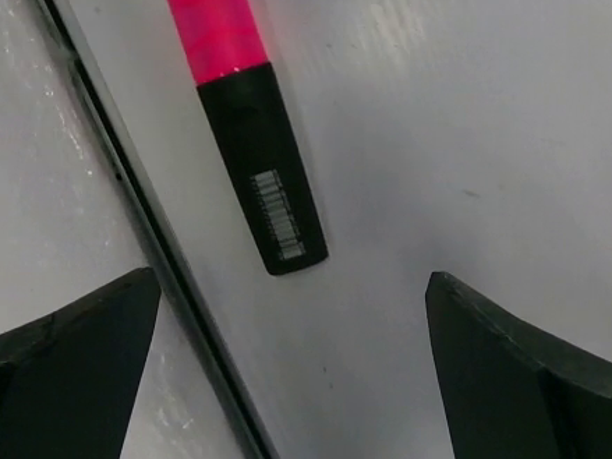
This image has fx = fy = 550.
The 3D distance between pixel <569, 429> and pixel <174, 172> comes to 17 cm.
The 3D distance between pixel <427, 448> and pixel <477, 332> comes to 14 cm.
The 3D distance between pixel <531, 314> and pixel <198, 306> comes to 13 cm.
In camera coordinates, pixel <569, 429> has a depth of 7 cm.
The depth of pixel <477, 332> is 10 cm.
Pixel <198, 306> has a depth from the camera of 22 cm.
In this image, the depth of pixel <174, 172> is roughly 20 cm.
